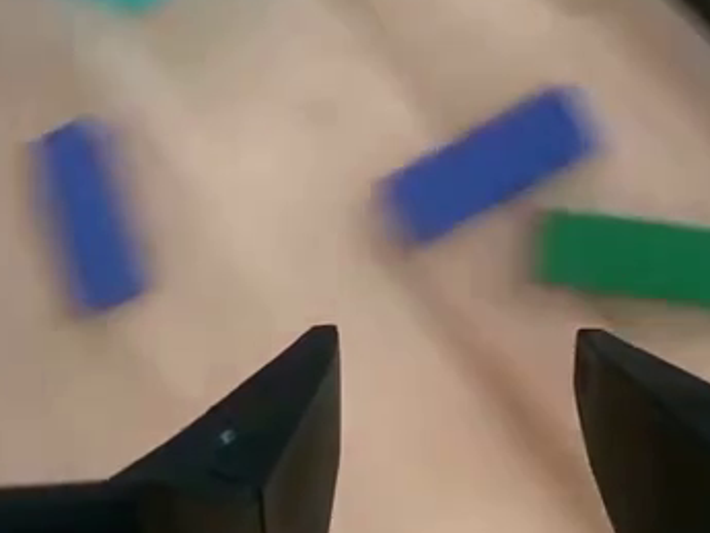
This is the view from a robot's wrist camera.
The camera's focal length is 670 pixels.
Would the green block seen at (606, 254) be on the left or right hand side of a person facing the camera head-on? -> left
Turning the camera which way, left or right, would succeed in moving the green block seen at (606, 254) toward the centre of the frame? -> right
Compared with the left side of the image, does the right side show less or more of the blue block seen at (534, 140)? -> more
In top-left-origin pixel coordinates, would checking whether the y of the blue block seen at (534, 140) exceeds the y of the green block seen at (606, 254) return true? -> no
